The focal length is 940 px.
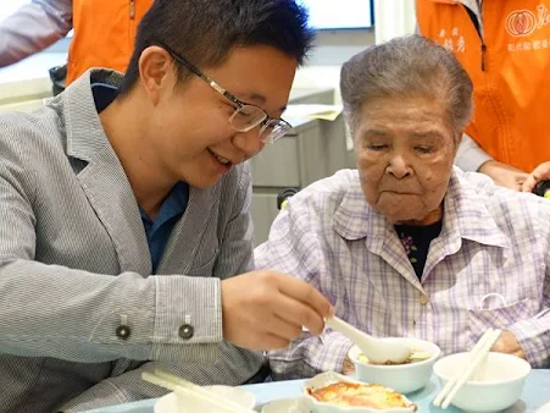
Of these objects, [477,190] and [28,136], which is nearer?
[28,136]

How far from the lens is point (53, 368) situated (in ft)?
5.28

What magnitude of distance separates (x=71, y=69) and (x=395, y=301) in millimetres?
2065

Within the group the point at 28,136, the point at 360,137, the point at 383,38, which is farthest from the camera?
the point at 383,38

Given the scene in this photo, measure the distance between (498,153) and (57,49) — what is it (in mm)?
3748

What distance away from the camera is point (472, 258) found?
197 centimetres

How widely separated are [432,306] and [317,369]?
0.96 feet

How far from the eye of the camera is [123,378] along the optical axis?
63.9 inches

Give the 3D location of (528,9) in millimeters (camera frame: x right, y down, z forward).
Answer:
(652, -506, 2395)

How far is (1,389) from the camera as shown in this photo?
5.19ft

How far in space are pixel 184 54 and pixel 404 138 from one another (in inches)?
22.2

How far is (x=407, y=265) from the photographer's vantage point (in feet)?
6.46

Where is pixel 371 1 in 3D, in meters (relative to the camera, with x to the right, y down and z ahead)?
(0.48, -1.02, 4.67)

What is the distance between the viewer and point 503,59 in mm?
2437

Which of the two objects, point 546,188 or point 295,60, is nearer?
point 295,60

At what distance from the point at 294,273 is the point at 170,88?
57cm

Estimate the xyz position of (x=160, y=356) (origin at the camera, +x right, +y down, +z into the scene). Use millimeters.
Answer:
(-164, 214, 1344)

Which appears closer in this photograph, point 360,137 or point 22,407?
point 22,407

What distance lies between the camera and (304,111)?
4147 mm

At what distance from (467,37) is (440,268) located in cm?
77

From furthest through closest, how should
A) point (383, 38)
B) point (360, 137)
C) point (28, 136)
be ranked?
point (383, 38) > point (360, 137) > point (28, 136)

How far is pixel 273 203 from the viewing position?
4.02 meters

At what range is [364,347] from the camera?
155 centimetres
